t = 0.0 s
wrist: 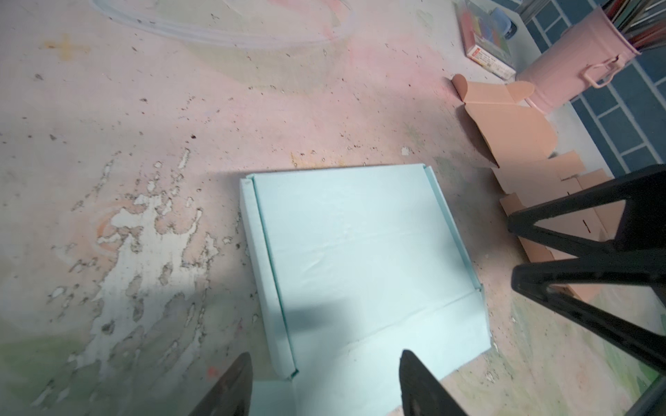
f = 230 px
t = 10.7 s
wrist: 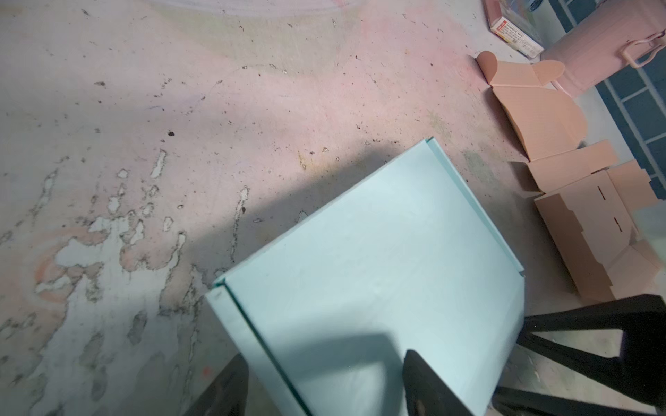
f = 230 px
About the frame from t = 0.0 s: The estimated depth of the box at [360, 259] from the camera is 14.6 cm.
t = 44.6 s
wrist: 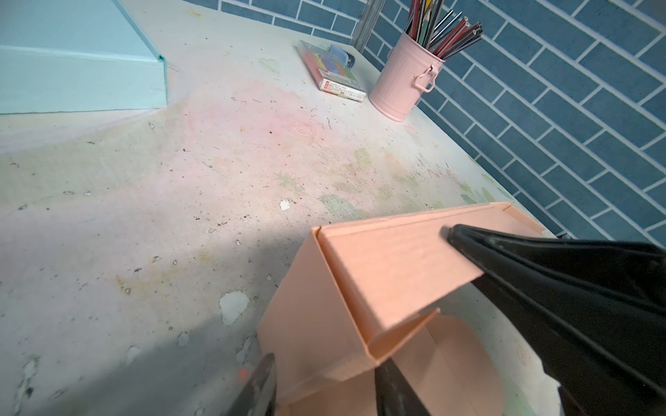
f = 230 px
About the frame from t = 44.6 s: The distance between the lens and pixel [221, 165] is 22.3 cm.
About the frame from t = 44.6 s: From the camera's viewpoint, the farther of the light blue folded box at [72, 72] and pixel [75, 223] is the light blue folded box at [72, 72].
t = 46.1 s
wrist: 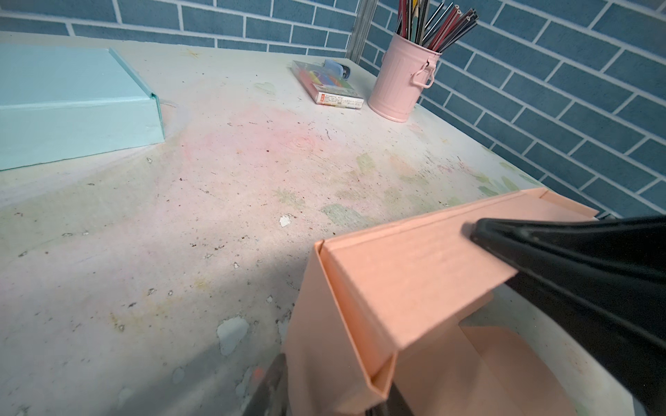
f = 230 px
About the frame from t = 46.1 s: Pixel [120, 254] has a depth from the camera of 16.0 cm.
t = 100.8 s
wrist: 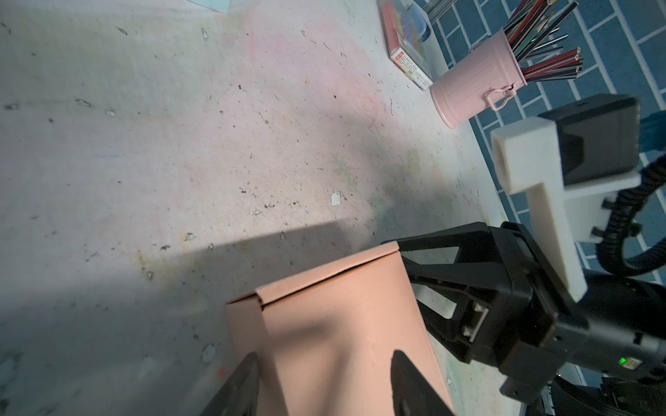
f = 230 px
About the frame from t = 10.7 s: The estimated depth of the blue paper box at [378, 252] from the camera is 11.4 cm.
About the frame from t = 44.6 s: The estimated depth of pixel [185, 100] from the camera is 25.3 cm.
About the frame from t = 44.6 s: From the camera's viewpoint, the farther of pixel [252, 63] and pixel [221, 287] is pixel [252, 63].
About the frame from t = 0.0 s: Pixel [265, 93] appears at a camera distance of 21.5 cm.
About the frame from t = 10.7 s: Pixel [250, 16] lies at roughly 18.2 cm from the camera.
